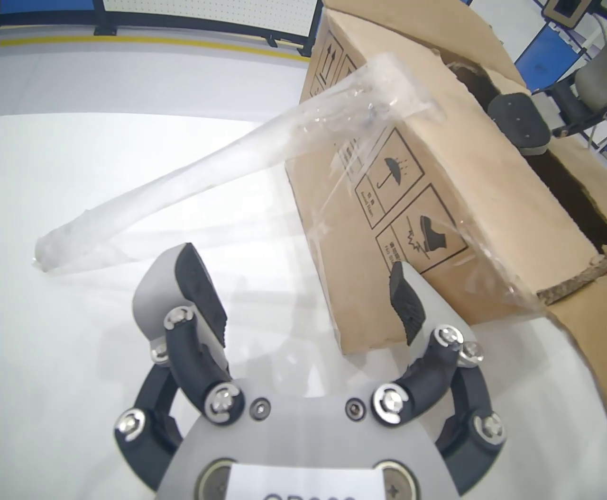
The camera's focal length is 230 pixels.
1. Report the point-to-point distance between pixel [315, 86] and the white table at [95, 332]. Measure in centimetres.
26.6 cm
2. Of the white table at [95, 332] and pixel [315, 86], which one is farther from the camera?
pixel [315, 86]
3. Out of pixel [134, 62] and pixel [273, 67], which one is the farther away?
pixel [273, 67]
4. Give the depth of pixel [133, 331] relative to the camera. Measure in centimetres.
16.7 cm
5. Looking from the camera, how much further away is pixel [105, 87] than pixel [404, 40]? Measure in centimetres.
93.8 cm
